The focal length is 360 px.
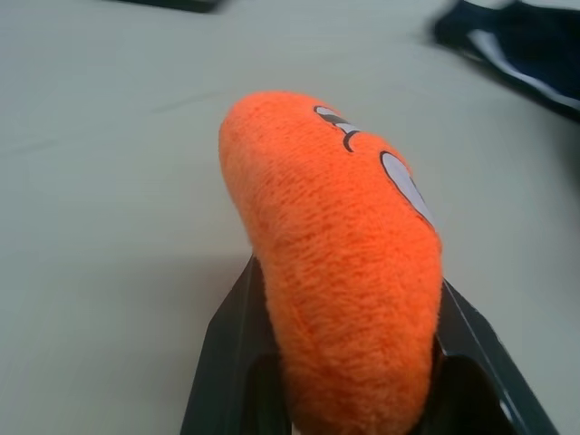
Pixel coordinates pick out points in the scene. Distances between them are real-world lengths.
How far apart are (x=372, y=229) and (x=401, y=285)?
0.39 inches

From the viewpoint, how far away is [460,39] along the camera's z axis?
319mm

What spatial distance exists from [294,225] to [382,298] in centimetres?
1.8

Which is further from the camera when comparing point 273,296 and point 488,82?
point 488,82

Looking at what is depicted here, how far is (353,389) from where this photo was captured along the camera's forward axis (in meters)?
0.05

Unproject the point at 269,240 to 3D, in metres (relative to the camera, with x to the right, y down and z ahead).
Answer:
(-0.004, 0.004, 0.064)

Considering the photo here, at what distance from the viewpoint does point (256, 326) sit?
6.1 centimetres

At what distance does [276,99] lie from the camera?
8.9cm

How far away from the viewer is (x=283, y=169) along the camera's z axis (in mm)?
68

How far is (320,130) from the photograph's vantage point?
7.6 centimetres

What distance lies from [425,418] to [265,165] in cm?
5.4

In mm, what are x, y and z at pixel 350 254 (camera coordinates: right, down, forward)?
(10, 6, 57)

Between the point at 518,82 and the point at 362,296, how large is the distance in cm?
30.7

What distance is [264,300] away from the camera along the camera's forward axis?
0.07 meters

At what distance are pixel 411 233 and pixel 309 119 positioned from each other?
0.04 metres

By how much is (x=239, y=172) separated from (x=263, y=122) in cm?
1.3

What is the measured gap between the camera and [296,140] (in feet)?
0.24

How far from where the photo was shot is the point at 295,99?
0.09 meters

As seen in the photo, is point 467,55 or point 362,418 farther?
point 467,55

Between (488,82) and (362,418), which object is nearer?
(362,418)

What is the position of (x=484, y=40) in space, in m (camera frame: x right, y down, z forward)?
(0.174, -0.160, 0.315)
